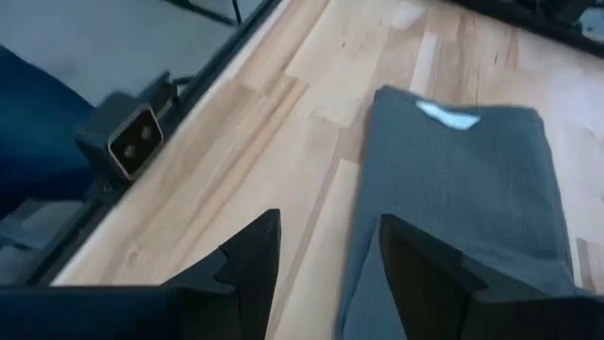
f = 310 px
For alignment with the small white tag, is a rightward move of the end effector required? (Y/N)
Y

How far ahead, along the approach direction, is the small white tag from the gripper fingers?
Roughly 0.199 metres

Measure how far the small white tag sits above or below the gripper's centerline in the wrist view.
Up by 0.004 metres

